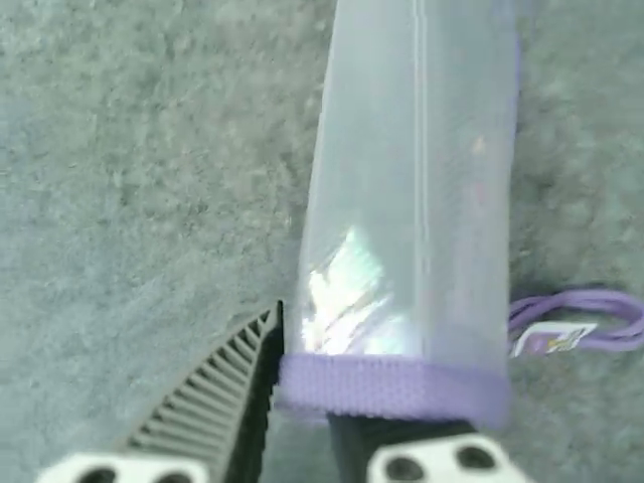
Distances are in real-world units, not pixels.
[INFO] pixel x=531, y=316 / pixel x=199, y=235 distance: 17.5 centimetres.
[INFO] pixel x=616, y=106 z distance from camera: 23.6 centimetres.
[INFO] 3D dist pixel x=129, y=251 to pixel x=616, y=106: 25.8 centimetres.
